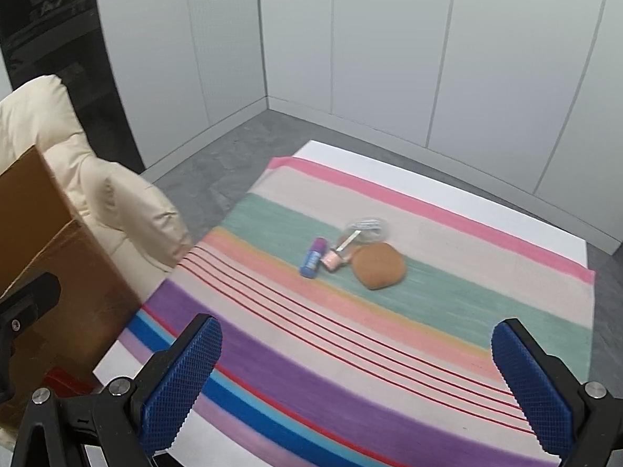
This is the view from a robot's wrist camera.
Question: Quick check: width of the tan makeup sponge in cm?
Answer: 6.3 centimetres.

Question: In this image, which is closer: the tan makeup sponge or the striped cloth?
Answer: The striped cloth.

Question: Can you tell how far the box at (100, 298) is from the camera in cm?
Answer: 28.3 centimetres.

